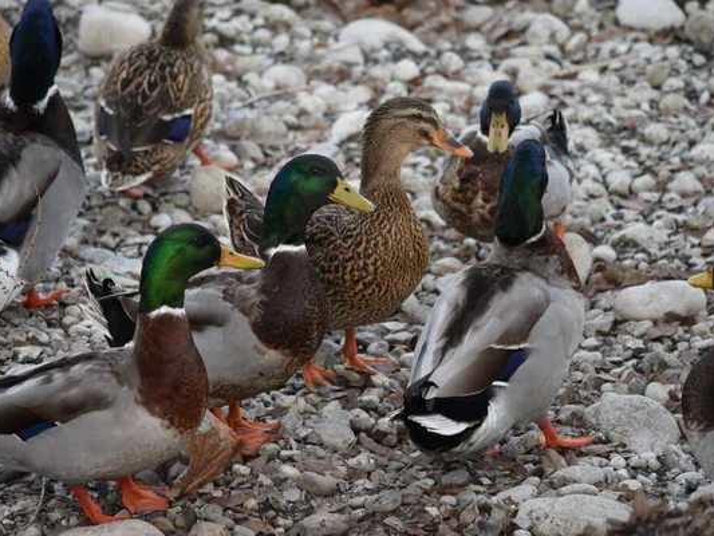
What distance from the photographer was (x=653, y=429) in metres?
9.69

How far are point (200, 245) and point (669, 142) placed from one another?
24.2ft

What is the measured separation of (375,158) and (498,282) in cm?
214

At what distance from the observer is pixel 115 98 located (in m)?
13.9

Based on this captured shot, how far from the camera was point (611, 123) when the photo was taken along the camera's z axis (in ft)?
52.5

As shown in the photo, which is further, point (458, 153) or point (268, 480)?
point (458, 153)

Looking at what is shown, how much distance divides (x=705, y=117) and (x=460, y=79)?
214cm

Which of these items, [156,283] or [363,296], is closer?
[156,283]

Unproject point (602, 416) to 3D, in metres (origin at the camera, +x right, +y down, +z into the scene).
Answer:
(1.04, 0.63, 9.99)

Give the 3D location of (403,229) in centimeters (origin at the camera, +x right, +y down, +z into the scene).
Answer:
(22, -18, 1083)

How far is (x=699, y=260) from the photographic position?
41.6 ft

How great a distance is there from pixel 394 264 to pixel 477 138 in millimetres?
2379

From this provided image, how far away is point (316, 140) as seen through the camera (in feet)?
51.3

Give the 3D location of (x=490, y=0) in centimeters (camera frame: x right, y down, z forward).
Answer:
(109, -217, 1915)

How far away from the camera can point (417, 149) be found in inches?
614

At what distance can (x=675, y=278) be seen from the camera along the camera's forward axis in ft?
40.7

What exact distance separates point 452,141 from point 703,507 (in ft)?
16.8

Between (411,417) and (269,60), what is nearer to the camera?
(411,417)

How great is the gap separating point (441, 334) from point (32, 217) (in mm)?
3003

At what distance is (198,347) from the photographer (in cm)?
925

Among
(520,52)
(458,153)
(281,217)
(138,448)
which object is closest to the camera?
(138,448)

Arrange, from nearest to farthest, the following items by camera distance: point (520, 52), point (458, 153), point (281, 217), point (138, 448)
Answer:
point (138, 448), point (281, 217), point (458, 153), point (520, 52)

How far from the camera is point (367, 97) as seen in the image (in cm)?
1664
